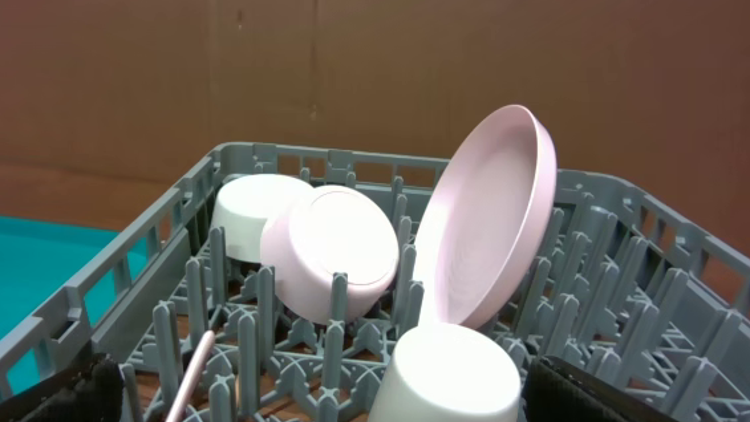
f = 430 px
What is the remaining forward travel for the fingers to reach the cup at (x=453, y=386)? Use cm. About 6.5 centimeters
From the wrist camera view, is the cup at (x=453, y=386) on the gripper's left side? Yes or no? No
What vertical offset, in the gripper frame, lies between the cup at (x=453, y=386) and the gripper's approach axis? Use cm. Down by 6.9 centimeters
